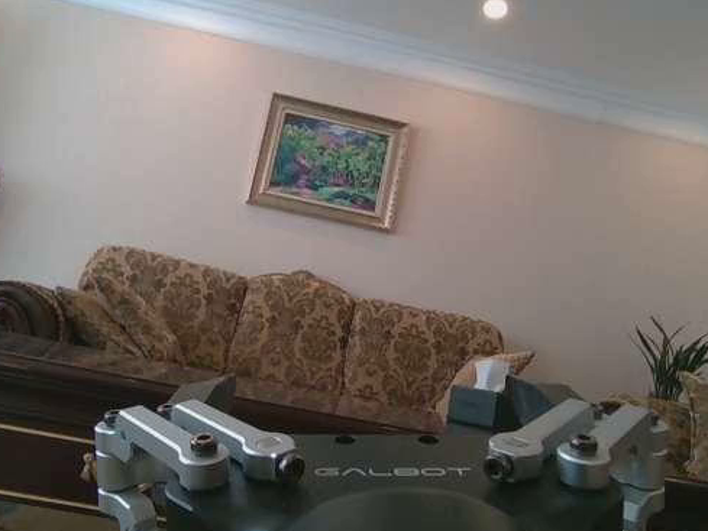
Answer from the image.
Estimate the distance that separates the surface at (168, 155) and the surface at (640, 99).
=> ~285 cm
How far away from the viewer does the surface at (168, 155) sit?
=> ~308 cm
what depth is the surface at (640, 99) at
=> ~350 cm
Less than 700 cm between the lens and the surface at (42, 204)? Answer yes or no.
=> yes
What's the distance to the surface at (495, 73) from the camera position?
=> ~340 cm
